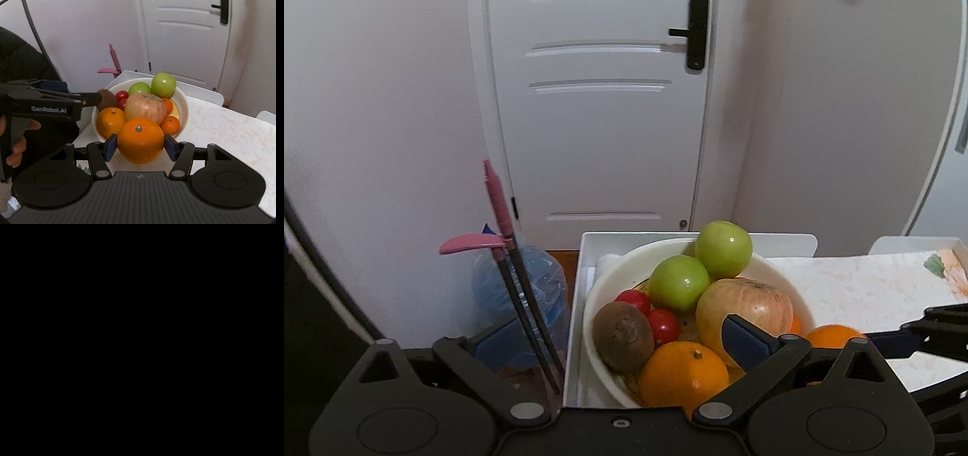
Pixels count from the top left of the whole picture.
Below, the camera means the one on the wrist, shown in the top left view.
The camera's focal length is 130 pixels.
Are the camera and the pale patterned tabletop at 224,138 separated by more than 10 centimeters? Answer yes or no.
yes
Are the camera and the spot at 231,159 separated by more than 4.2 centimeters? Answer yes or no.
yes
Are the camera and the spot at 66,95 separated by more than 30 centimeters? Answer yes or no.
no
Are the camera and the spot at 78,71 separated by more than 40 centimeters? Answer yes or no.
yes
Are the camera and the spot at 108,53 separated by more than 40 centimeters? Answer yes or no.
yes
Are the camera and the spot at 150,26 separated by more than 200 centimeters? Answer yes or no.
no
